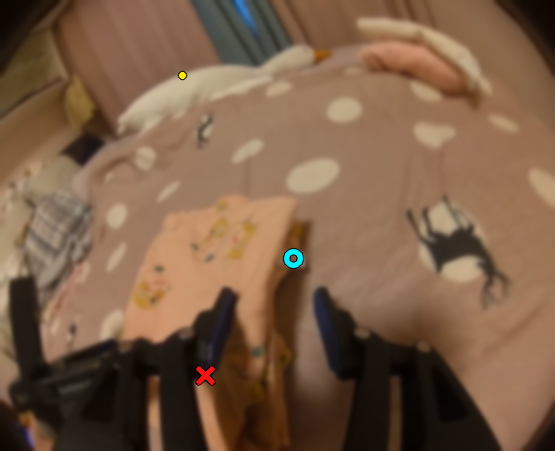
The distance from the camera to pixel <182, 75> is 51.8 cm.
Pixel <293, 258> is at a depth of 16.1 cm.
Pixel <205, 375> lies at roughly 6.5 cm from the camera.
